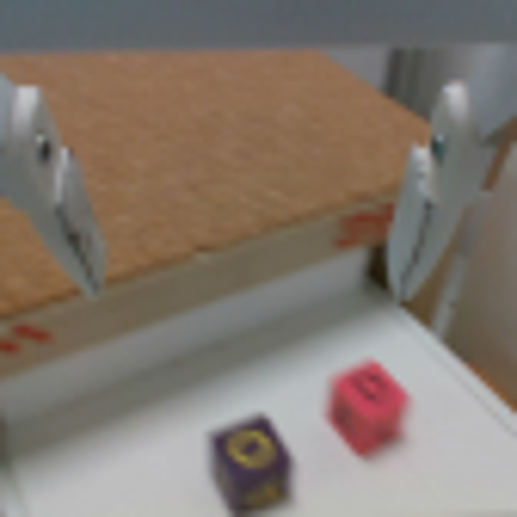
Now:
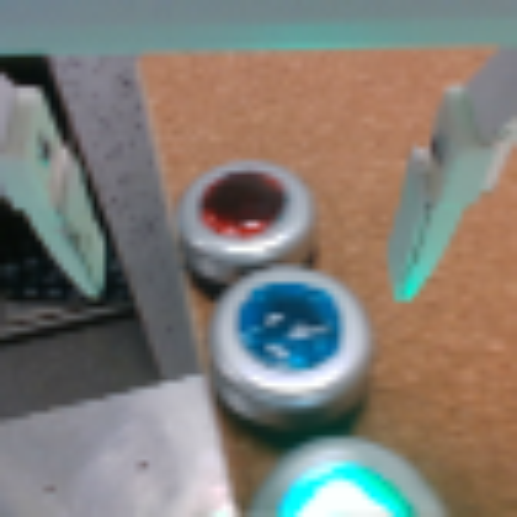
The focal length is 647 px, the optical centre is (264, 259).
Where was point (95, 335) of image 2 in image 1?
out of view
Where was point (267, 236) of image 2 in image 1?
out of view
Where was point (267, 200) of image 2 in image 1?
out of view
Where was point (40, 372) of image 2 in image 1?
out of view
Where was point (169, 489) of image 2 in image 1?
out of view
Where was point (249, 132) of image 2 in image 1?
out of view
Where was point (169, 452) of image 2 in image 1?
out of view
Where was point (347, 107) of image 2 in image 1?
out of view
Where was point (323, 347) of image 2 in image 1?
out of view
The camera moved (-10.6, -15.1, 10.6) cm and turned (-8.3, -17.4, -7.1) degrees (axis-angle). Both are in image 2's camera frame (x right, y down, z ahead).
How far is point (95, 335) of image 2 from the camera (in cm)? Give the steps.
In image 1: out of view, so can't triangulate
Depth ≈ 181.2 cm
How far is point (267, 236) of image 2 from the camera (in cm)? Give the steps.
In image 1: out of view, so can't triangulate
Depth ≈ 29.6 cm
